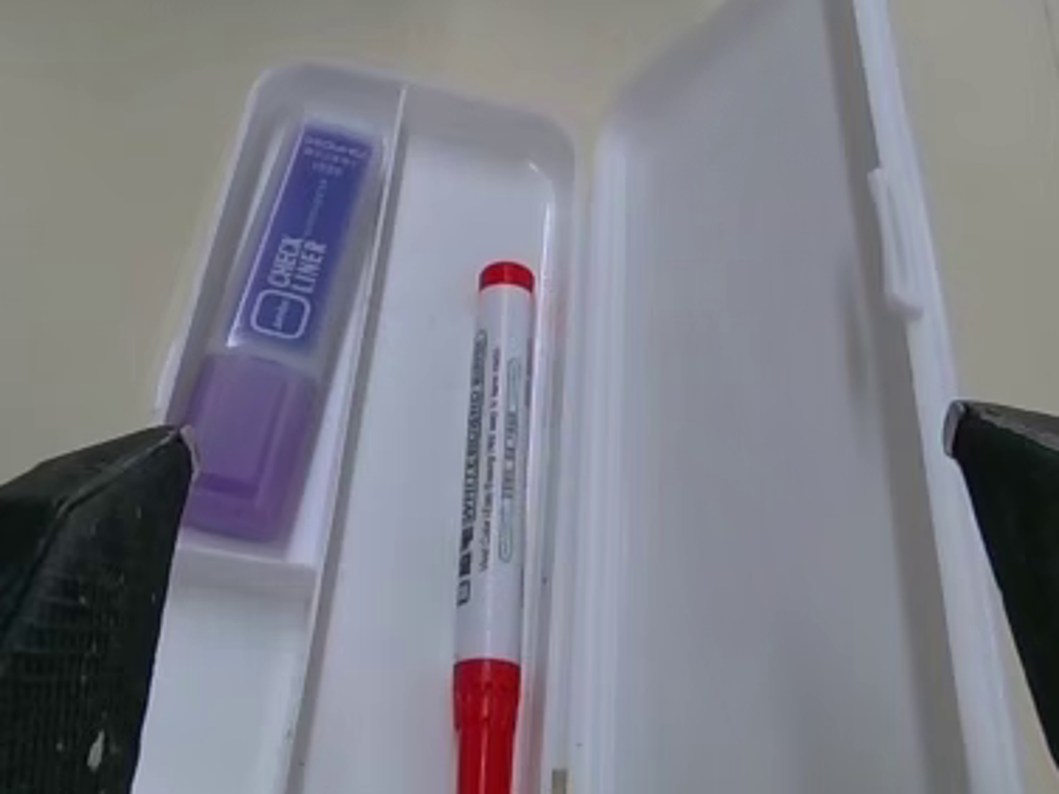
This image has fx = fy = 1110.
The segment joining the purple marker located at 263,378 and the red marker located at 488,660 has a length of 7 cm.
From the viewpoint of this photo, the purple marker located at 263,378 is 23 cm away.
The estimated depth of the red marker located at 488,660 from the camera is 21 cm.
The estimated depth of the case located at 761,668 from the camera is 17 cm.
